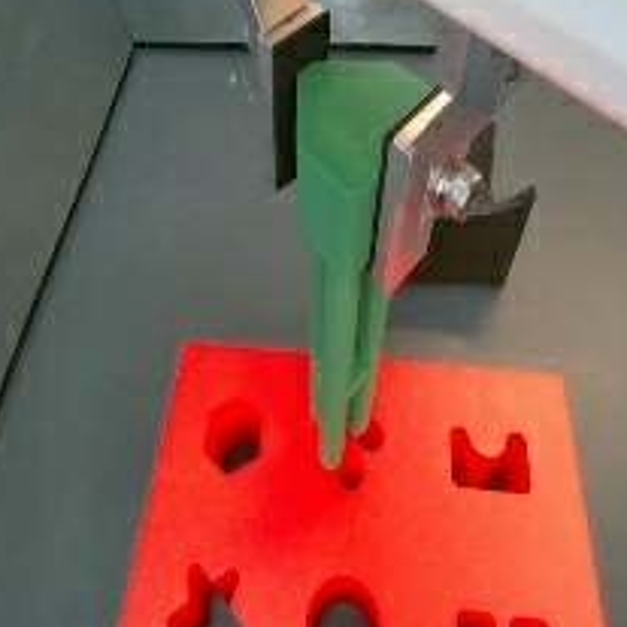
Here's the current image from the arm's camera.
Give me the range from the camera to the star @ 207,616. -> ~0.262 metres
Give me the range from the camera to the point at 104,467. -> ~0.316 metres
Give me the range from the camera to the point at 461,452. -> ~0.274 metres
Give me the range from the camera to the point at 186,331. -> ~0.361 metres
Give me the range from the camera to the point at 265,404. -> ~0.277 metres
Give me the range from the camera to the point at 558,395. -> ~0.274 metres
